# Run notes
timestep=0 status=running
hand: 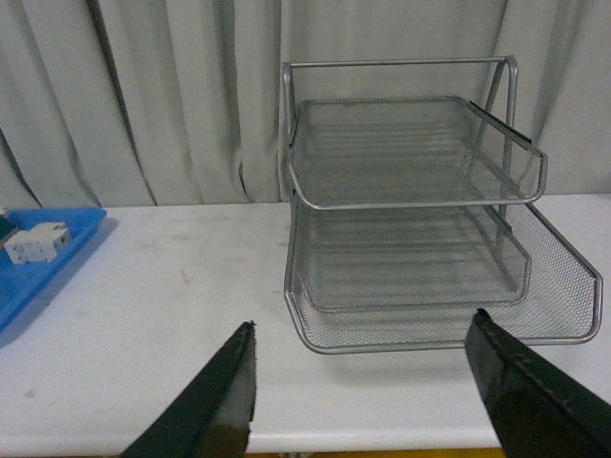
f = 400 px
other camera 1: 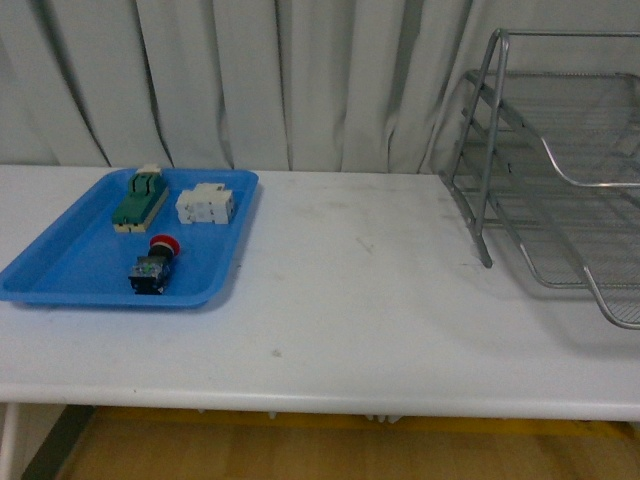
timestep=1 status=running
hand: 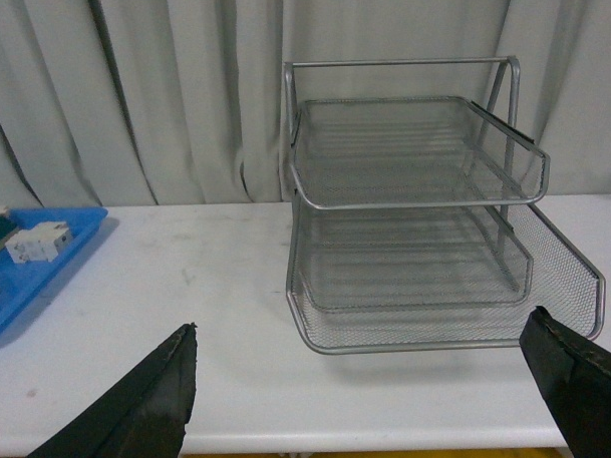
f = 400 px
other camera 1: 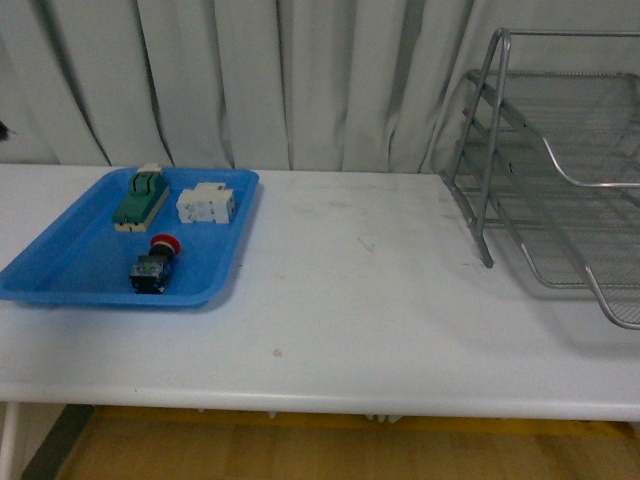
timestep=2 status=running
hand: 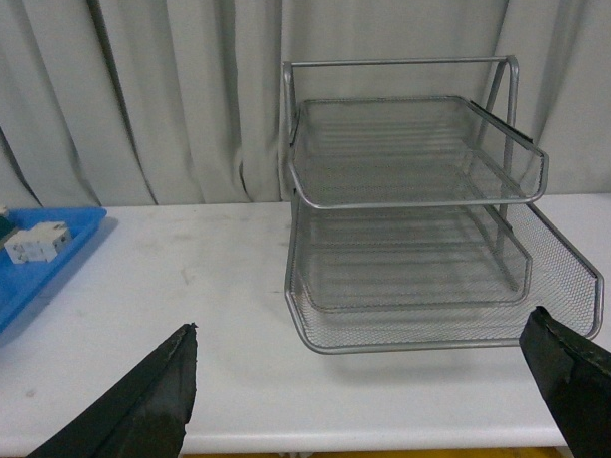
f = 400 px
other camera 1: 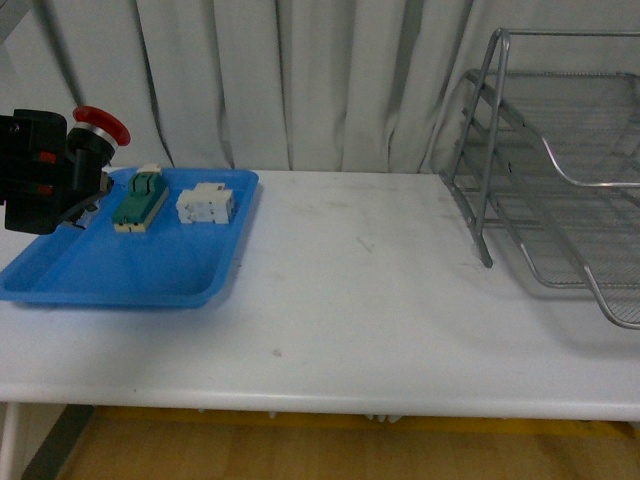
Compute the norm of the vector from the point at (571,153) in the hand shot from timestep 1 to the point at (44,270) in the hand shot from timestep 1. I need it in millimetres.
around 848 mm
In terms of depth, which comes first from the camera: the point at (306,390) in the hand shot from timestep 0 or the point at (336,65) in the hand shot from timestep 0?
the point at (306,390) in the hand shot from timestep 0
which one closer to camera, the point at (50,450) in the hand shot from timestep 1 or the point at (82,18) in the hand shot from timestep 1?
the point at (50,450) in the hand shot from timestep 1
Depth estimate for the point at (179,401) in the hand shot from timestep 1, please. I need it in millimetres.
around 87 mm
